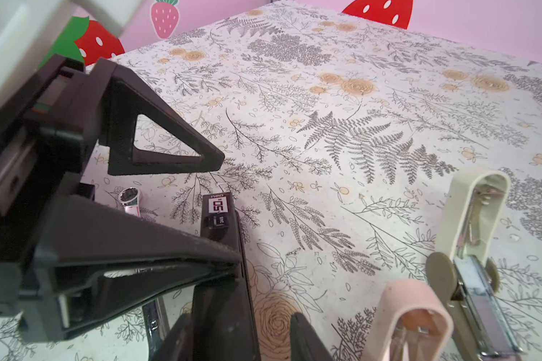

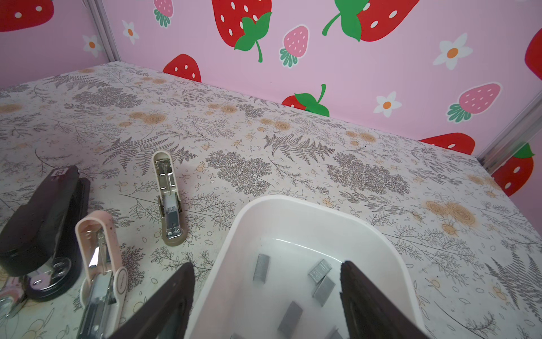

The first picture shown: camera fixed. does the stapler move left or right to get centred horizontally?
left

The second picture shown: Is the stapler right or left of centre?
left

